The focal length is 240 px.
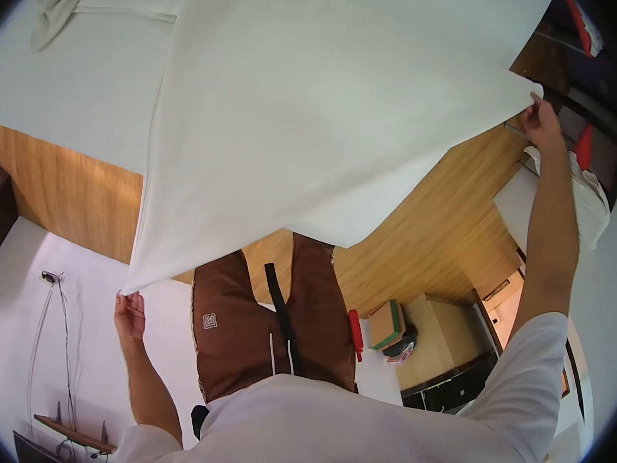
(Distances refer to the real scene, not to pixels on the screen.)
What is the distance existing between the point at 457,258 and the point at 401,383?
1.20m

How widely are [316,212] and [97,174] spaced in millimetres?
1041

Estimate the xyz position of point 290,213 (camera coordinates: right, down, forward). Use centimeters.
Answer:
(-3.0, -3.1, 39.6)

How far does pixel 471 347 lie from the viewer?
1699mm

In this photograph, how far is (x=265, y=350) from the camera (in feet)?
1.34

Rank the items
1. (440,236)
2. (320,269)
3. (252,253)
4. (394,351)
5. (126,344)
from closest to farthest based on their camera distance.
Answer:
(126,344), (320,269), (252,253), (440,236), (394,351)

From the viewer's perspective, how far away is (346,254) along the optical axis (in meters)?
1.39

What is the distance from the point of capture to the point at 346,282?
1586 millimetres

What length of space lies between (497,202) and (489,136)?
749 millimetres

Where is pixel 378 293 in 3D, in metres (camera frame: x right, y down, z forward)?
(0.567, 0.500, 1.802)

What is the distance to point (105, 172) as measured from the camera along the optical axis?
2.392 ft

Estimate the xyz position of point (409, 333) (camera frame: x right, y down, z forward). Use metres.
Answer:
(0.888, 0.876, 1.779)

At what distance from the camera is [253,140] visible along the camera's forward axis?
0.29m

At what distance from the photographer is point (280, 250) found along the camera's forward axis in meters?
1.28

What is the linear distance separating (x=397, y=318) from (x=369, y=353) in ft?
1.43

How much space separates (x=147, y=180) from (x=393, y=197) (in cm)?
44.7

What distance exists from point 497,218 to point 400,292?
3.551 feet

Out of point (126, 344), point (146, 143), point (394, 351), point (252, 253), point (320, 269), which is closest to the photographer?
point (146, 143)

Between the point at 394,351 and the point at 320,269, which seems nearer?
the point at 320,269

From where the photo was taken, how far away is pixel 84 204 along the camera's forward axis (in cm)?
80.9

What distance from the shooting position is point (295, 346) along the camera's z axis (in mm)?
428

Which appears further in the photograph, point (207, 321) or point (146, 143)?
point (207, 321)

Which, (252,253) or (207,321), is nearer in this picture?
(207,321)
